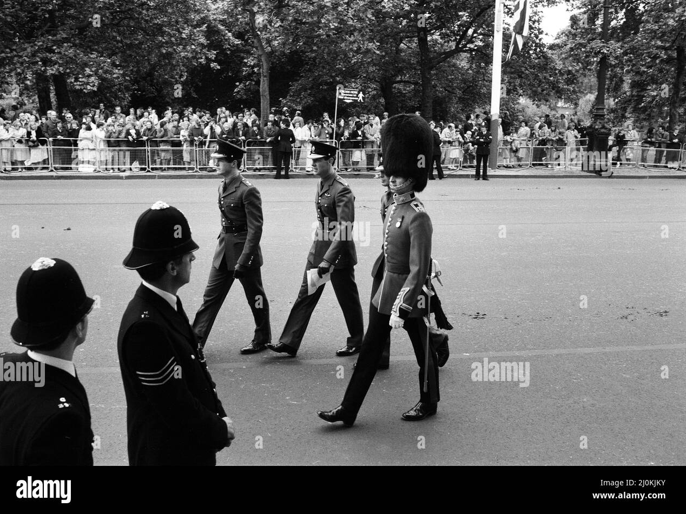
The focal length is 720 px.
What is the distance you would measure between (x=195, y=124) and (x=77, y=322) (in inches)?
850

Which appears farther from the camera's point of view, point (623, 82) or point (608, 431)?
point (623, 82)

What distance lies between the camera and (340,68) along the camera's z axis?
108ft

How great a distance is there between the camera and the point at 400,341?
21.8 ft

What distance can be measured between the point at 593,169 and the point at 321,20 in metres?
12.2

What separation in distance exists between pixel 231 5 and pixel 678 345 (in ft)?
103

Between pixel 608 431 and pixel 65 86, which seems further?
pixel 65 86

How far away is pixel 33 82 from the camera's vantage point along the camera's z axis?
103 feet

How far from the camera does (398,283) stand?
479 cm

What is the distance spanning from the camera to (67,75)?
26845 millimetres

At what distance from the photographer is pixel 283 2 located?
3020 cm

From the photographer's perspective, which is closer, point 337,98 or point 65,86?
point 337,98

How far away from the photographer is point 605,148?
25.7 metres

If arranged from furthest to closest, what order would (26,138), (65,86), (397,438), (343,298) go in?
1. (65,86)
2. (26,138)
3. (343,298)
4. (397,438)

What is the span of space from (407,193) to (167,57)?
27.3 meters

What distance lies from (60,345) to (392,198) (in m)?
3.60

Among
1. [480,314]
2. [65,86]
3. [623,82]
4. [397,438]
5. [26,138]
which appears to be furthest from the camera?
[623,82]

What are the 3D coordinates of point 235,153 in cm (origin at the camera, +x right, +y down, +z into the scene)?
(-92, -88, 618)

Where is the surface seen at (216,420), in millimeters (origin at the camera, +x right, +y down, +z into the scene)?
(-491, 633, 2801)

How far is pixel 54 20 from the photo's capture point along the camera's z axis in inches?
1078
